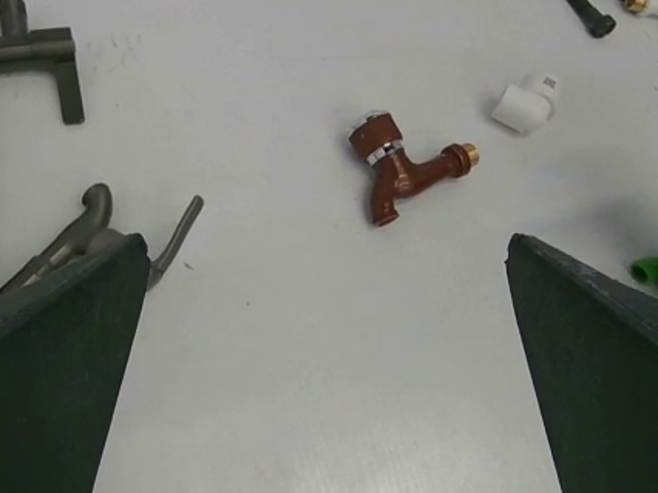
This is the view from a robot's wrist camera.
Query: Suppose the grey lever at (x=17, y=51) gets nudged to the right in the picture; would it end up more centred?
Result: yes
Query: For a viewer looking at a mirror reflection of this photo, which item sits on the left-hand side, the grey lever or the dark red faucet?
Result: the dark red faucet
Query: In OpenGL-style texture coordinates with v = 0 at the bottom of the image, which has the greater v, the grey lever or the dark red faucet?
Result: the grey lever
